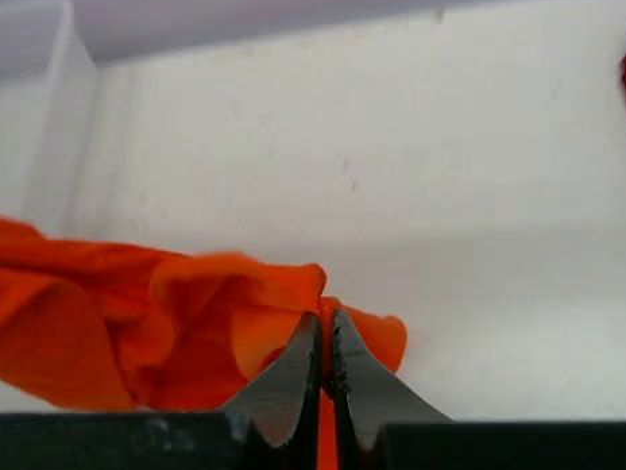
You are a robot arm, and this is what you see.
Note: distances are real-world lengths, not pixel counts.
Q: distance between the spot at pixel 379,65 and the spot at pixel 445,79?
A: 7.7 cm
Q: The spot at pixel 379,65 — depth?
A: 58.7 cm
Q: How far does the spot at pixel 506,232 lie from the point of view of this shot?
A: 47.7 cm
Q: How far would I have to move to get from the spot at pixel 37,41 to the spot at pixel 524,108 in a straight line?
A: 60.0 cm
